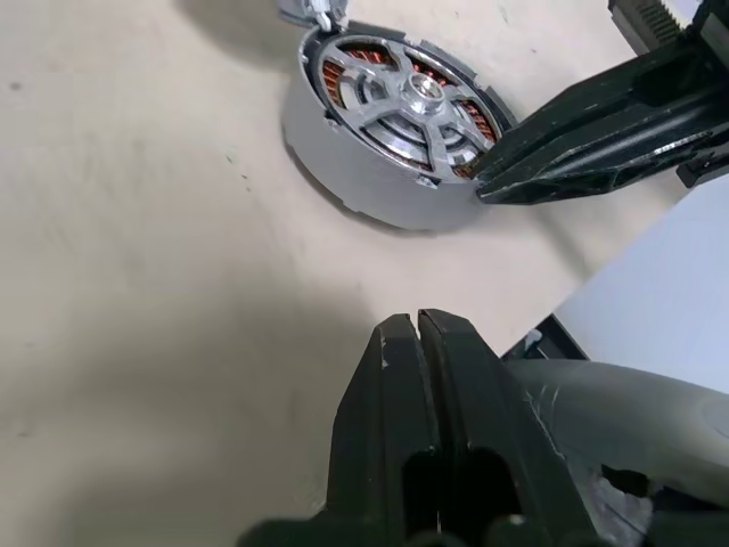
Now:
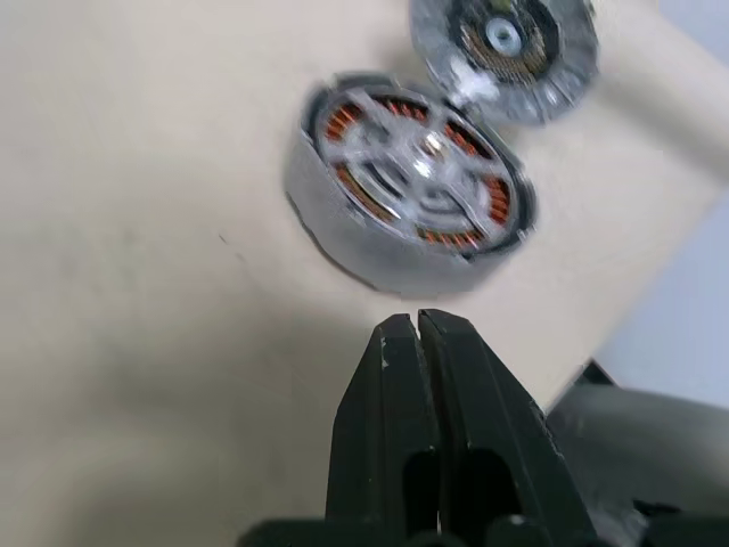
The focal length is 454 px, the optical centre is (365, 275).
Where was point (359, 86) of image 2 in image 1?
moved
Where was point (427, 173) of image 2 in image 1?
moved
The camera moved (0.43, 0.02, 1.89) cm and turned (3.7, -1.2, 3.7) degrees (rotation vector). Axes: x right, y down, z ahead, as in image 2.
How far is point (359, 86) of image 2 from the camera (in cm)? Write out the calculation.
Same point in image 1: it moved, so can't triangulate
Estimated depth: about 15.3 cm
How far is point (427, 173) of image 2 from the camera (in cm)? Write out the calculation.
Same point in image 1: it moved, so can't triangulate
Estimated depth: about 15.0 cm
